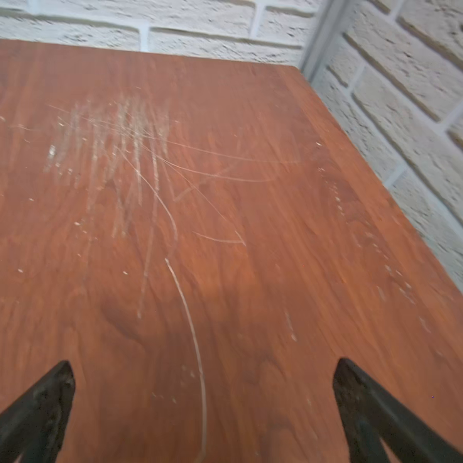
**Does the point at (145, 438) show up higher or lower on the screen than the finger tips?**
Lower.

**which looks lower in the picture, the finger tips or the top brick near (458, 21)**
The finger tips.

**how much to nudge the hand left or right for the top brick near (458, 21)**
Right: 25.9 centimeters.

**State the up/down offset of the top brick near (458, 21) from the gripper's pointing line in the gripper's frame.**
Up: 14.5 centimeters.

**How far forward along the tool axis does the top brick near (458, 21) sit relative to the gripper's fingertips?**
Roughly 26.6 centimeters.

